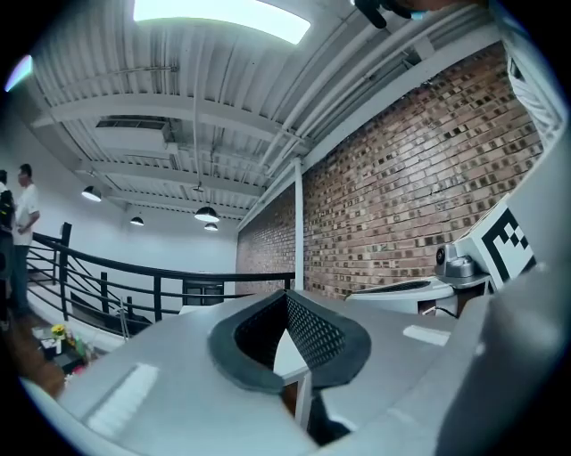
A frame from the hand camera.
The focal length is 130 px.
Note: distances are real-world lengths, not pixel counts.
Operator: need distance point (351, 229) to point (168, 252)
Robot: 6.68 meters
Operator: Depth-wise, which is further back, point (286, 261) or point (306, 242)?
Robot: point (286, 261)
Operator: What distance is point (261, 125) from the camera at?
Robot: 1.50 meters
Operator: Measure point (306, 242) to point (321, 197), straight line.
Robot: 0.58 meters
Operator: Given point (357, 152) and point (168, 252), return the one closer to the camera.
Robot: point (357, 152)
